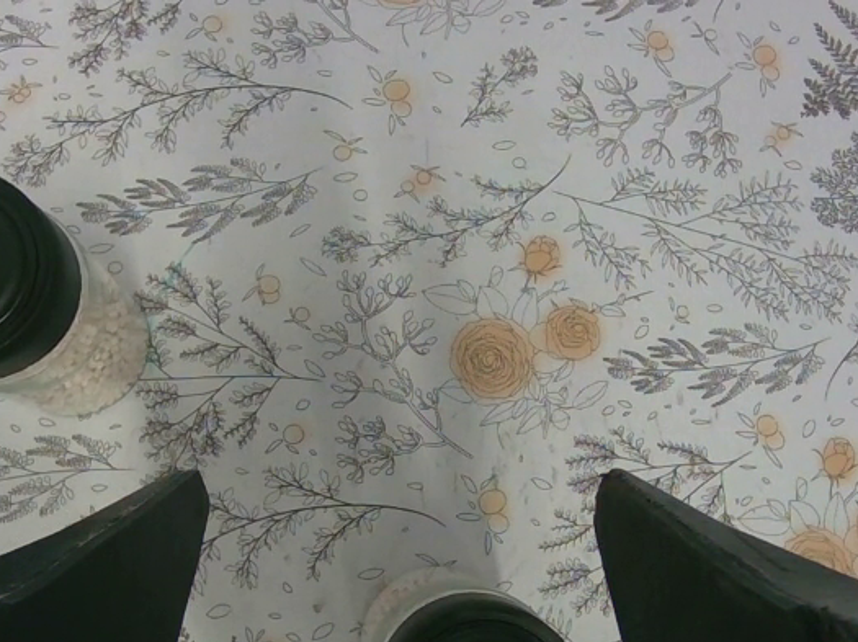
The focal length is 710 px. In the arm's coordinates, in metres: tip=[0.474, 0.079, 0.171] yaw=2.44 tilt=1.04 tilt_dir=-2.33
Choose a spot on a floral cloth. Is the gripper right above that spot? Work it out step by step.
Floral cloth: pixel (522, 244)
Spot straight below the gripper: (368, 502)
Offset right in the picture ≈ 0.074 m
Offset up in the picture ≈ 0.122 m
Picture right, in the arm's axes = (cos(yaw), sin(yaw)) = (cos(2.44), sin(2.44)) = (-0.764, 0.645)
Picture up, in the arm's axes = (-sin(yaw), cos(yaw)) = (-0.645, -0.764)
Move = offset right · picture right + offset up · picture up = 0.074 · (-0.764, 0.645) + 0.122 · (-0.645, -0.764) = (-0.135, -0.045) m
Goal = tip + move = (0.474, 0.079) + (-0.135, -0.045) = (0.339, 0.034) m
Distance to move = √((-0.135)² + (-0.045)²) = 0.142 m
Lined up (within 0.02 m)? 0.142 ≥ 0.02, so no
